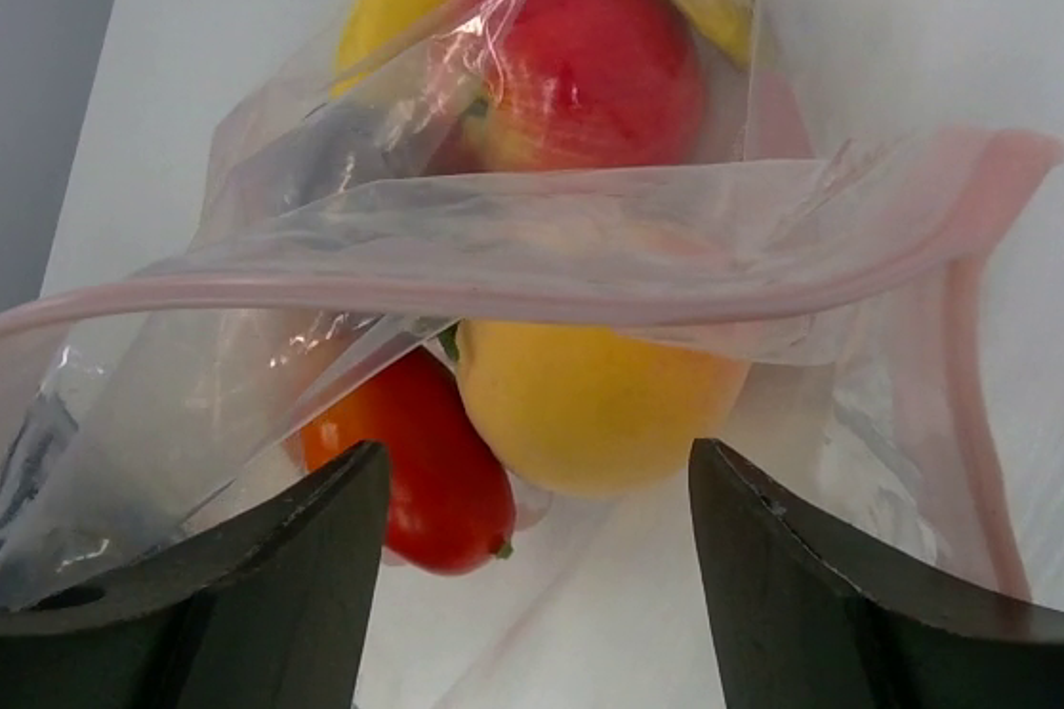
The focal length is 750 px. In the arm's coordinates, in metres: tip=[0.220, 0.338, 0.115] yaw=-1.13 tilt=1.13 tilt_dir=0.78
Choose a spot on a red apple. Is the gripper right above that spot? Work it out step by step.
Red apple: pixel (597, 81)
Where the gripper would land: (638, 457)
Gap right in the image ≈ -0.007 m
Gap up in the image ≈ 0.097 m
Image right, in the arm's axes = (cos(yaw), sin(yaw)) = (cos(-1.13), sin(-1.13)) = (0.427, -0.904)
Image up, in the arm's axes = (-sin(yaw), cos(yaw)) = (0.904, 0.427)
Move = gap right * image right + gap up * image up = -0.007 * (0.427, -0.904) + 0.097 * (0.904, 0.427) = (0.085, 0.048) m
Goal = tip + move = (0.220, 0.338) + (0.085, 0.048) = (0.305, 0.386) m
Distance to move = sqrt(0.085^2 + 0.048^2) = 0.098 m
Lined up (within 0.02 m)? 0.098 >= 0.02, so no
